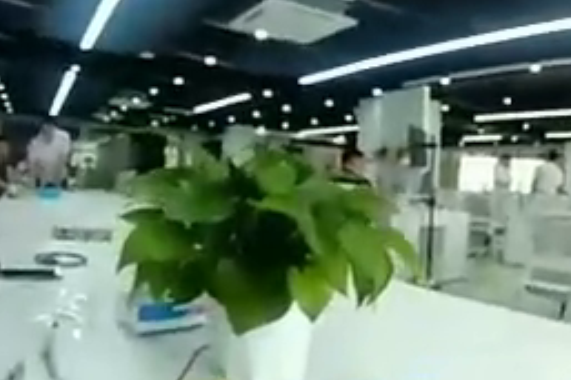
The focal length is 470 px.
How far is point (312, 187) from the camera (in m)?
0.533
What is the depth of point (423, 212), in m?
4.178
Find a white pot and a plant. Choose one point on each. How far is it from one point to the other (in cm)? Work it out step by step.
White pot: at (265, 361), depth ≈ 58.9 cm
Plant: at (261, 234), depth ≈ 50.2 cm
Gap in the image plane ≈ 18.5 cm
Depth gap = 58.9 − 50.2 = 8.7 cm
Straight-line distance = √(gap in the image plane² + depth gap²) = √(18.5² + 8.7²) = 20.4 cm
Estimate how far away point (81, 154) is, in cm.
479.8
